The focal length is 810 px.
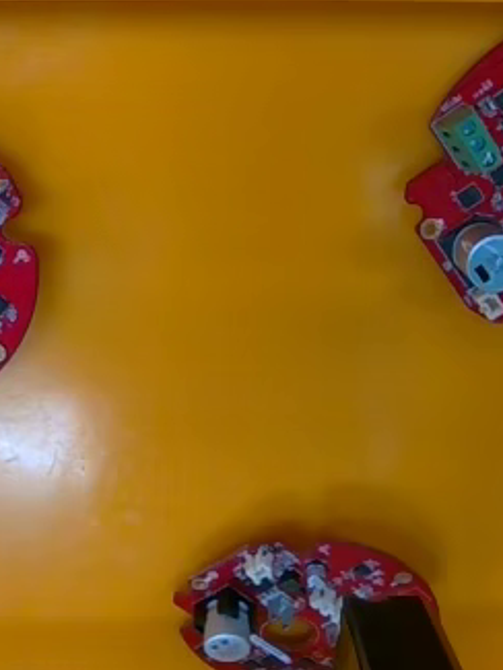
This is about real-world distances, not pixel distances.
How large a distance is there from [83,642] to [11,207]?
7.20 inches

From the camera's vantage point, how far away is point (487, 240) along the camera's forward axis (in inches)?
8.60

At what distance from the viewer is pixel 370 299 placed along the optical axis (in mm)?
251

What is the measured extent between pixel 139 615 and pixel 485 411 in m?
0.145

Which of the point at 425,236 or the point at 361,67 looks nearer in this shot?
the point at 361,67

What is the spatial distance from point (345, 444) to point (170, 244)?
9.4 centimetres

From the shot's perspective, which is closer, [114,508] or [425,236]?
[425,236]

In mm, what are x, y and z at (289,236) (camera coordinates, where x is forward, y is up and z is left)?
(237, 29, -11)

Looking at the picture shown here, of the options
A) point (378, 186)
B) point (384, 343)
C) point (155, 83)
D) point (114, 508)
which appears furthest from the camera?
point (114, 508)

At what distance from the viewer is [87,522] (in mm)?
283

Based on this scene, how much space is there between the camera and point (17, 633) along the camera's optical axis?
0.308m

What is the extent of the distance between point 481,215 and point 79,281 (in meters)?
0.116

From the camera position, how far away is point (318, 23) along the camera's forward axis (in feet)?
0.679

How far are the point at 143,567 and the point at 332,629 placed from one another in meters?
0.072

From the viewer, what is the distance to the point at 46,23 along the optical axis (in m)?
0.196

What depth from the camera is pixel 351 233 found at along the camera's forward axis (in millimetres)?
239

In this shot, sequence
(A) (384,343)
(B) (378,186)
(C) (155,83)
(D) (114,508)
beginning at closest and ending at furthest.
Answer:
(C) (155,83) → (B) (378,186) → (A) (384,343) → (D) (114,508)

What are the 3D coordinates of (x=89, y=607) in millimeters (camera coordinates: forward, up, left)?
(304, -99, 60)

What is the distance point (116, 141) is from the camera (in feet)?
0.706

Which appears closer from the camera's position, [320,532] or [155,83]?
[155,83]

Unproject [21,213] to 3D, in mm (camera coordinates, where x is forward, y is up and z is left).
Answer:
(222, 34, 65)

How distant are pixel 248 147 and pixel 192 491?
12.2 cm

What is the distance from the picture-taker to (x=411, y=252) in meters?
0.245
